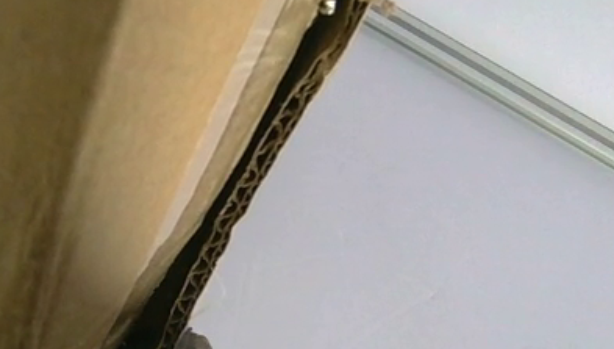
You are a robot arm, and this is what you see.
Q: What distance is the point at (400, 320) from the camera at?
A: The picture puts the point at (400, 320) at a depth of 78.8 centimeters.
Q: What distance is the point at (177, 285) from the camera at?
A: The picture puts the point at (177, 285) at a depth of 11.5 centimeters.
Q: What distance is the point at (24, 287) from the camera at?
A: The picture puts the point at (24, 287) at a depth of 7.2 centimeters.
